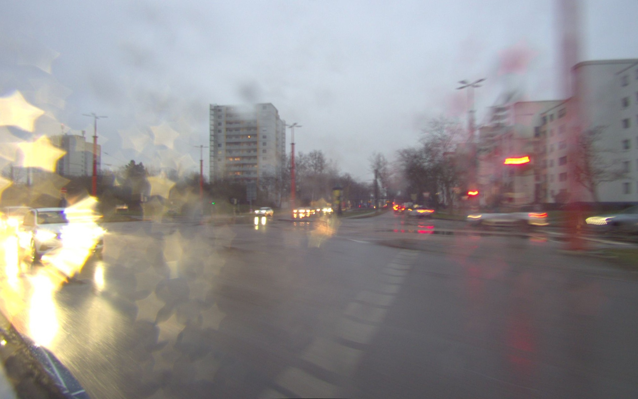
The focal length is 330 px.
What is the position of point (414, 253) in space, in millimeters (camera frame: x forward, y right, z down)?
(9921, 3004, 1604)

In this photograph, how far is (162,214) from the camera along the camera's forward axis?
256 ft

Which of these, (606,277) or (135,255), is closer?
(606,277)

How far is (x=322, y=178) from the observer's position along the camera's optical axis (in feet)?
239

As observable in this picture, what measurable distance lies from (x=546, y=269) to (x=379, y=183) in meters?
71.3

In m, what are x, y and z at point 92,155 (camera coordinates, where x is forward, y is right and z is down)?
(40.13, -26.76, -5.04)

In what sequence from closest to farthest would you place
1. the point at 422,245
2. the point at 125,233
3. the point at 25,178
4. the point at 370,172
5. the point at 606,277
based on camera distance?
1. the point at 606,277
2. the point at 422,245
3. the point at 125,233
4. the point at 25,178
5. the point at 370,172

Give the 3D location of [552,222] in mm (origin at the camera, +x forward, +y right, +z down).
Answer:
(9900, 7113, 708)

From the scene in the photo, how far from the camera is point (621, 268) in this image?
22.6 feet

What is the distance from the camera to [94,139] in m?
40.4

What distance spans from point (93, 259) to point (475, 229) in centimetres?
2846

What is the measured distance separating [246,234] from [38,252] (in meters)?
8.89

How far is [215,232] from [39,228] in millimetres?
8995

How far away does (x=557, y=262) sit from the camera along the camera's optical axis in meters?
7.79

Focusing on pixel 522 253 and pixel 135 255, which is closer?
pixel 522 253

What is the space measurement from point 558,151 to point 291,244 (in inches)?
2570

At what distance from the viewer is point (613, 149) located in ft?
148

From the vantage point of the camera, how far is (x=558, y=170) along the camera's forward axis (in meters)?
59.3

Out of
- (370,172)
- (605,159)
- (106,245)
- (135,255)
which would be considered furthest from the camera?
(370,172)

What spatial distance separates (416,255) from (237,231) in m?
13.1

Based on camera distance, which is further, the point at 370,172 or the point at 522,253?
the point at 370,172

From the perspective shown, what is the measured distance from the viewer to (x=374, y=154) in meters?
68.8

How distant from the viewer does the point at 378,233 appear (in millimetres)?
17778
